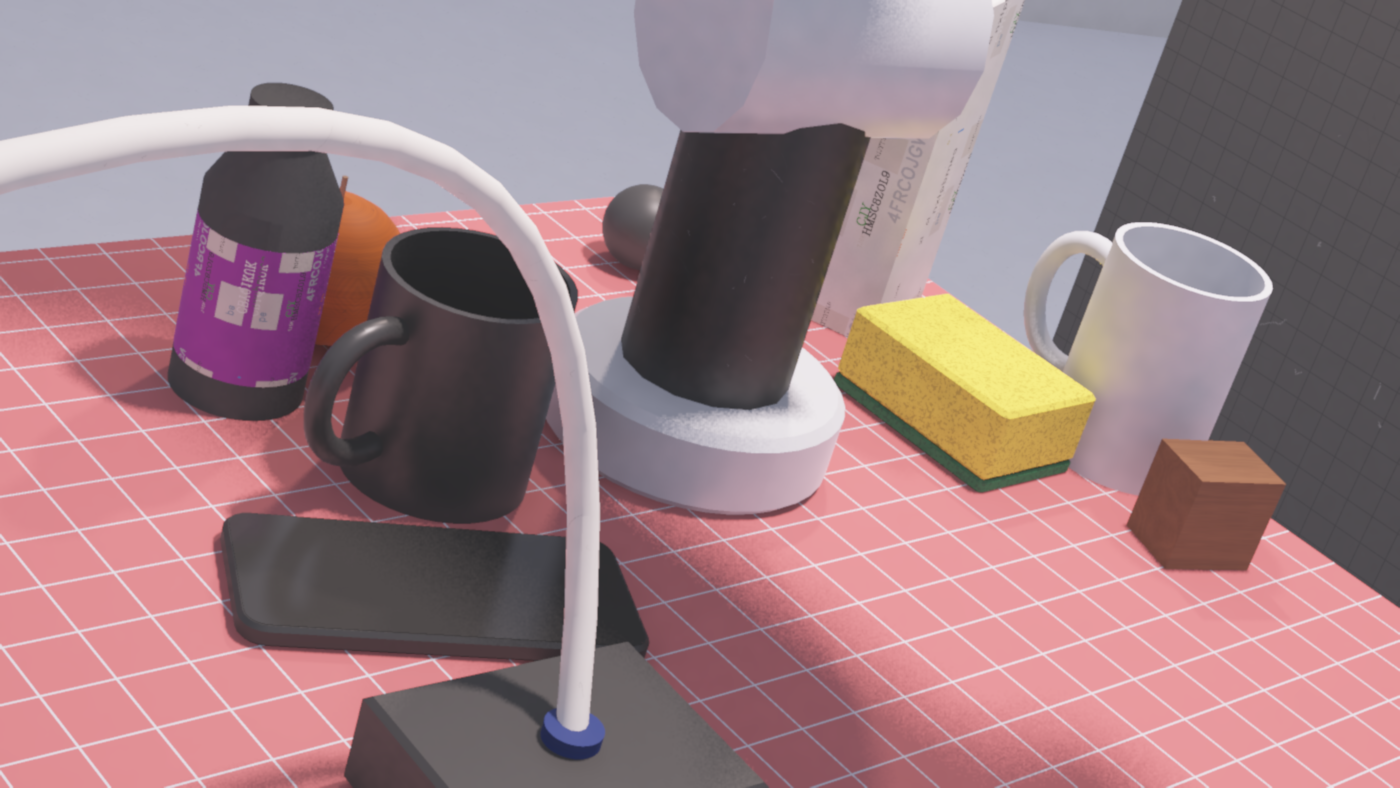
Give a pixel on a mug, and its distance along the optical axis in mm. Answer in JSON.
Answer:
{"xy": [440, 381], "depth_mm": 810}

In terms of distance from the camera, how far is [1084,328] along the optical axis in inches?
39.58

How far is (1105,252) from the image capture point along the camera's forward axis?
101.7 cm

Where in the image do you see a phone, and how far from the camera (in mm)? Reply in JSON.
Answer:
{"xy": [411, 588], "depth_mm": 781}

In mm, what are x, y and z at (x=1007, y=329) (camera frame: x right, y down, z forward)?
(454, -95, 3409)

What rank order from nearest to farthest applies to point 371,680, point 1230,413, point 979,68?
point 371,680 < point 979,68 < point 1230,413

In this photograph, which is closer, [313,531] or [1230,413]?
[313,531]

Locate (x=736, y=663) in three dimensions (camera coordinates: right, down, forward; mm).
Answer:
(13, 95, 809)

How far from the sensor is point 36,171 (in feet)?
1.44

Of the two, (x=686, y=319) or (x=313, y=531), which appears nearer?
(x=313, y=531)

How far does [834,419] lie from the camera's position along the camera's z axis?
3.006ft

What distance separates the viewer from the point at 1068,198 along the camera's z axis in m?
3.97

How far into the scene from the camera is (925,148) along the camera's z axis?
1.02 m

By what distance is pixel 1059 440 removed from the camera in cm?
98.8

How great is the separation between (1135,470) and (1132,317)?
7.0 cm

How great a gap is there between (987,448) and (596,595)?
1.016 ft

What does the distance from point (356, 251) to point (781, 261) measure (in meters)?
0.17

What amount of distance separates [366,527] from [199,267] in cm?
11.9

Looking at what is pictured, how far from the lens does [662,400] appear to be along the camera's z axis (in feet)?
2.92
